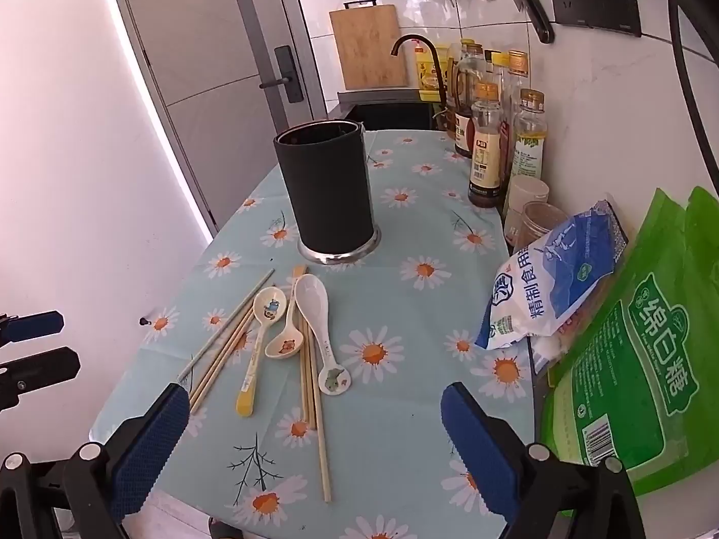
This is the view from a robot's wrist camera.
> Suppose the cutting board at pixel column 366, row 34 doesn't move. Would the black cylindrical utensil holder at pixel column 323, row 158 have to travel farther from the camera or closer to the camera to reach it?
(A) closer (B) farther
B
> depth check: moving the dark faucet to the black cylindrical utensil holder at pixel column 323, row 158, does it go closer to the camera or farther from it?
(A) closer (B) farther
A
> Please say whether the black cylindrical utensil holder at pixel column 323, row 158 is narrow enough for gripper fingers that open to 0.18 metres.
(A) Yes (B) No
A
